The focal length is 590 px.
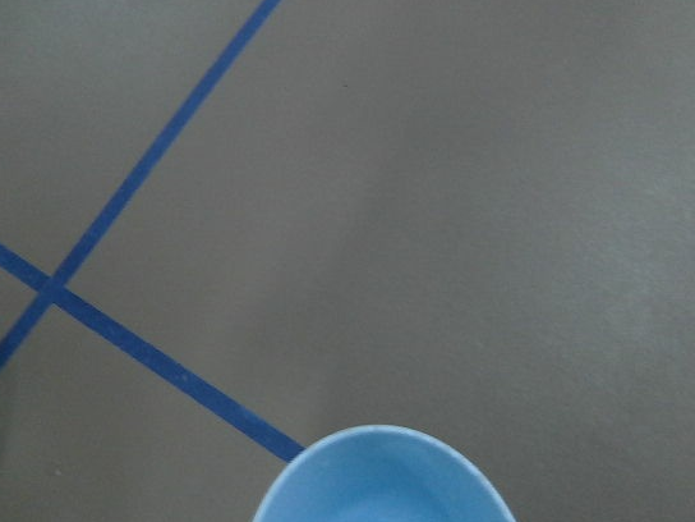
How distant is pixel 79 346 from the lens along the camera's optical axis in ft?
0.94

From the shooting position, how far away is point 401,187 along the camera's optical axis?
12.23 inches

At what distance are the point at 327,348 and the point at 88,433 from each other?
0.387 ft

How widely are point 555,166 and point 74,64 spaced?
28.0 centimetres

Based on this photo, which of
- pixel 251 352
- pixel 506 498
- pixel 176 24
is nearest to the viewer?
pixel 506 498

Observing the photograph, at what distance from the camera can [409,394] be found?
0.28 metres

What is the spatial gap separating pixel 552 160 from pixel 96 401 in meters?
0.26

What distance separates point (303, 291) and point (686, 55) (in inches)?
9.91

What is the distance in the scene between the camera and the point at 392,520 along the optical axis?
191 millimetres

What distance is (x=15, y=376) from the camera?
28.1 cm

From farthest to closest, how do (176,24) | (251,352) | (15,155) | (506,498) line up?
(176,24) → (15,155) → (251,352) → (506,498)

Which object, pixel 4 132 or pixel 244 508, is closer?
pixel 244 508

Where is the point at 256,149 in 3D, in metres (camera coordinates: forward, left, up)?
(0.320, 0.050, 0.061)

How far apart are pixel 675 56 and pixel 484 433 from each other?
0.773 feet

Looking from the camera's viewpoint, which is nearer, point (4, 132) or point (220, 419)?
point (220, 419)

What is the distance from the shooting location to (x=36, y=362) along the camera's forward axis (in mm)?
284

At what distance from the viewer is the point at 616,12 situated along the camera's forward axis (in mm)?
344

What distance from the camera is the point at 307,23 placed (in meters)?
0.35

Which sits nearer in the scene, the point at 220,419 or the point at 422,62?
the point at 220,419

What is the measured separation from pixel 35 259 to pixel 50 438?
9.2 centimetres

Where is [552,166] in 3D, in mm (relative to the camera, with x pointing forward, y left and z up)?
(313, -108, 49)

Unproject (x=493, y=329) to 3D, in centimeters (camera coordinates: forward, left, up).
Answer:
(28.6, -7.0, -3.3)

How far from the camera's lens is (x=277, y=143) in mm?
321
